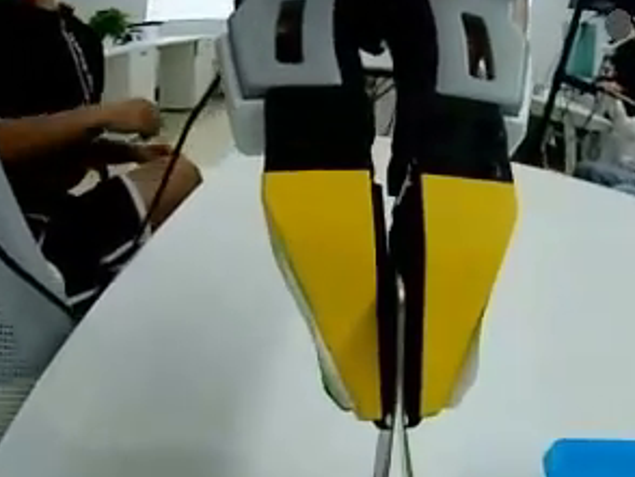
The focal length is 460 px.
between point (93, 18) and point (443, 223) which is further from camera point (93, 18)
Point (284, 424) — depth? about 8.5 inches
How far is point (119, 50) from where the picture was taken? about 113.4 inches
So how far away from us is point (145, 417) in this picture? about 8.3 inches
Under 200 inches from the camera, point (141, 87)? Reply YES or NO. YES
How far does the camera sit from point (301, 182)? about 3.4 inches
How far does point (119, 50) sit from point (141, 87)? about 15.0 inches
